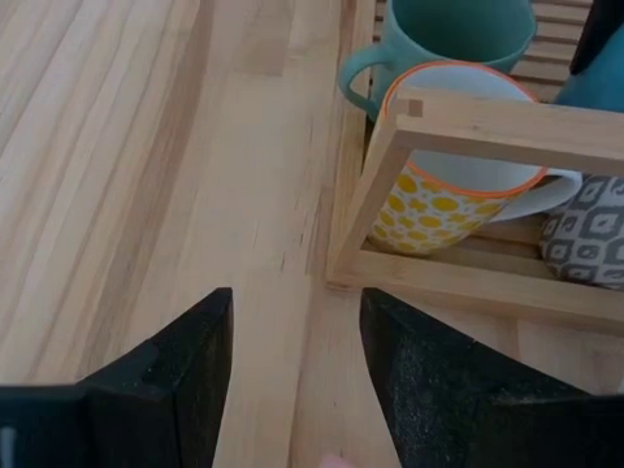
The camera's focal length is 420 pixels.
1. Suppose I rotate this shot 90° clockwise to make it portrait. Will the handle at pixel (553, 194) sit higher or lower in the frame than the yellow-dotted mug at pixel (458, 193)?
lower
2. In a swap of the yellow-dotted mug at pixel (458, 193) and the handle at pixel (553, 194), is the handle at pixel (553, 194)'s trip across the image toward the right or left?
left
